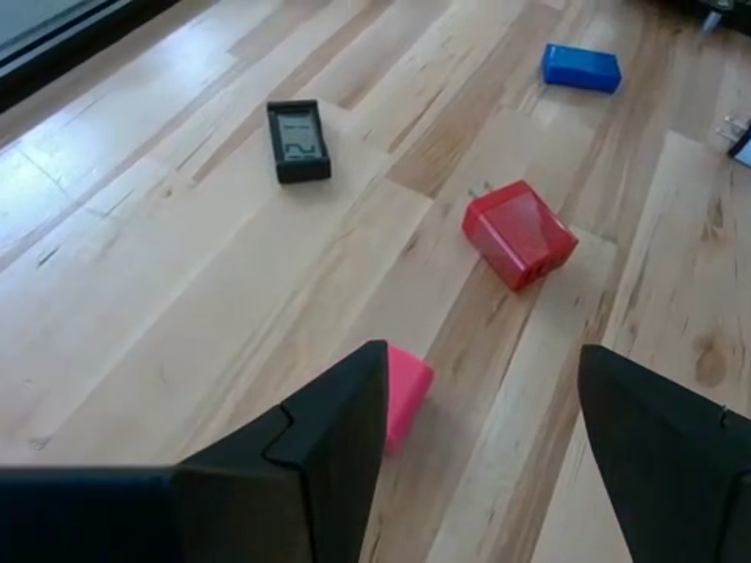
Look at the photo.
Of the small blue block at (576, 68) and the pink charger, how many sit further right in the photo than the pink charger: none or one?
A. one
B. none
A. one
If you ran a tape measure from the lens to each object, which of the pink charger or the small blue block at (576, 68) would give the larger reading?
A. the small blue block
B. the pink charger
A. the small blue block
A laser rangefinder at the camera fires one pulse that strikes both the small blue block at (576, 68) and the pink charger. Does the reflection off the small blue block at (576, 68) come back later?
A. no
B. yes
B. yes
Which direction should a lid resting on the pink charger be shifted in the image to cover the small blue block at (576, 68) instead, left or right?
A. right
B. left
A. right
